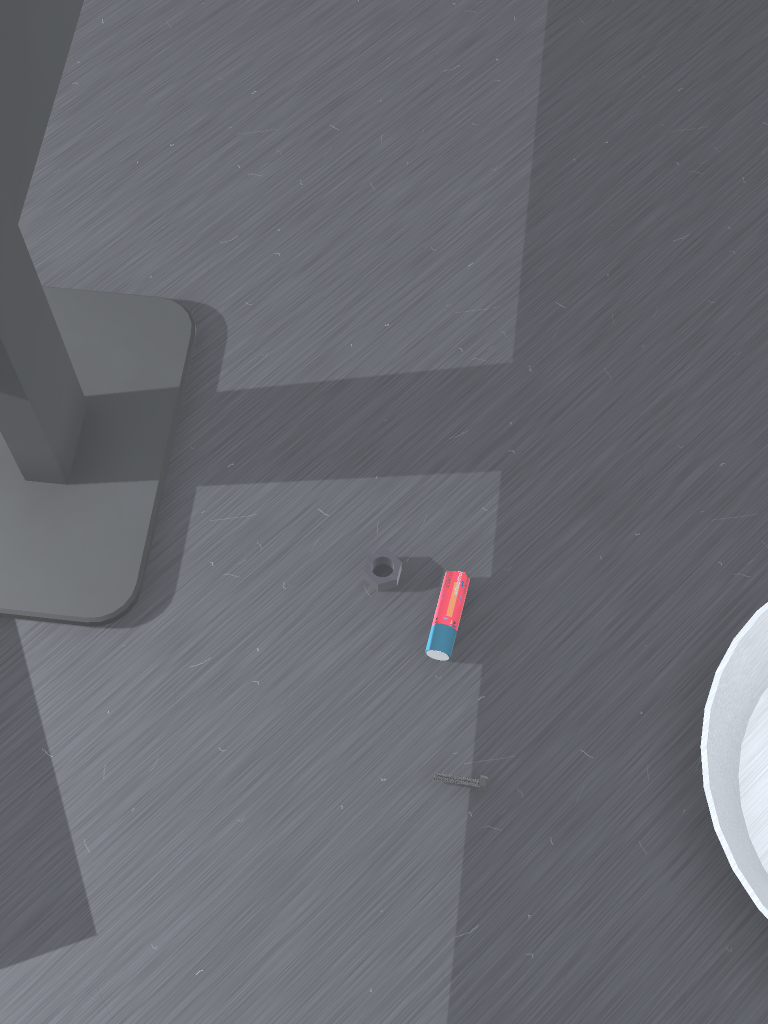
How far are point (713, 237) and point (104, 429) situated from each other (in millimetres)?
402

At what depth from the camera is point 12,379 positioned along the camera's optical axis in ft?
2.423

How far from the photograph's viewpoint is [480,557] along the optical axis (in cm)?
82.6

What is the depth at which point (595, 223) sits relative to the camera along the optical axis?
931 millimetres

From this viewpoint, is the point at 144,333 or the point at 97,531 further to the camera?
the point at 144,333

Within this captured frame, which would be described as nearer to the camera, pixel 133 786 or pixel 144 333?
pixel 133 786

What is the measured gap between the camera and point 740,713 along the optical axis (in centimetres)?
76.6

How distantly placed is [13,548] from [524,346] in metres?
0.328

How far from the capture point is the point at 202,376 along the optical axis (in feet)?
2.900

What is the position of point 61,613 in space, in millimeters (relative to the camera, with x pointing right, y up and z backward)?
(-179, -56, -804)

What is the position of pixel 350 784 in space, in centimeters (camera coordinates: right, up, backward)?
(-1.8, -14.4, -76.7)

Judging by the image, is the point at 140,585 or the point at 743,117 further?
the point at 743,117

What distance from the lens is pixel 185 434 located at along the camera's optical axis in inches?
34.09

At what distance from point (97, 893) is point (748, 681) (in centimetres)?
35.8

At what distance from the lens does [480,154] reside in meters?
0.958

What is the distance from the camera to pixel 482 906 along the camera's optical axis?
73.8cm

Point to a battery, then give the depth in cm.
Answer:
[447, 615], 79.5 cm

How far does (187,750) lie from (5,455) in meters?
0.212
